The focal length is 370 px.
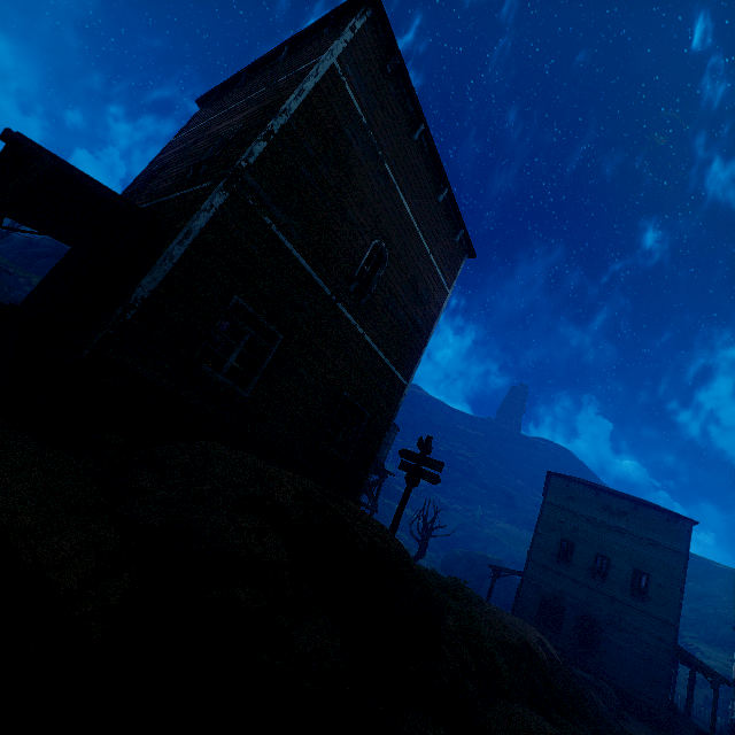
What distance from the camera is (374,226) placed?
997cm

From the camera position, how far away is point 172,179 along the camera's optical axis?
362 inches

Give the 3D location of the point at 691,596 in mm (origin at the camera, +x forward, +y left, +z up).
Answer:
(59438, -52472, -37056)

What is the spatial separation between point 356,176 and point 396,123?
237cm

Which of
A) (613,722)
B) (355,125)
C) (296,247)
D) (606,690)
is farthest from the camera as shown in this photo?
(606,690)

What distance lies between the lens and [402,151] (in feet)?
34.1

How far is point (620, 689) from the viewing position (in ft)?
66.6

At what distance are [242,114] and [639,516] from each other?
29.7m

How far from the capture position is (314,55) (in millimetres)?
8641

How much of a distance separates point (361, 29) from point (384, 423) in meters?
10.2

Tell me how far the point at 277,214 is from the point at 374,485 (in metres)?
18.6

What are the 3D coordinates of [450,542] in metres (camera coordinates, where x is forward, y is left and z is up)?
(78.56, -17.80, -37.44)

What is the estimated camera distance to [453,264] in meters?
13.6

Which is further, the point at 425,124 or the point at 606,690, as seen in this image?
the point at 606,690

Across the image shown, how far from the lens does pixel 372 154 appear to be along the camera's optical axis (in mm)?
9492

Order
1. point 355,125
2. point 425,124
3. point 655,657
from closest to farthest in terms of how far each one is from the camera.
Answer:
1. point 355,125
2. point 425,124
3. point 655,657

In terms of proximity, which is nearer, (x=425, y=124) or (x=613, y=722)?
(x=425, y=124)

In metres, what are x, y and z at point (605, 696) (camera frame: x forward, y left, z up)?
(17.98, -11.66, -16.10)

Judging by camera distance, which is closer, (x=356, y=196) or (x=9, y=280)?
(x=356, y=196)

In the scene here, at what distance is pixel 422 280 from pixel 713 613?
7341 centimetres

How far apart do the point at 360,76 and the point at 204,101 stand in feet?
26.2

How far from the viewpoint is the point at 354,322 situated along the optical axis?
9.85 metres

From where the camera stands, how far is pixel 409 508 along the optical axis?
79.4 meters
